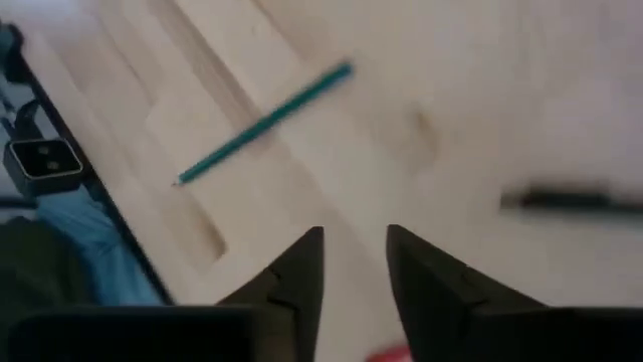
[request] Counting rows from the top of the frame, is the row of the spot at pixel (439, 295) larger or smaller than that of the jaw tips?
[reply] larger
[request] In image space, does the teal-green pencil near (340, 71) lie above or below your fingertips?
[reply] above
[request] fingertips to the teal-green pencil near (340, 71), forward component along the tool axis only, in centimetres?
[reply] 10.4
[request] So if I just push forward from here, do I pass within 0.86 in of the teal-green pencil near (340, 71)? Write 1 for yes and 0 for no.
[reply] 0
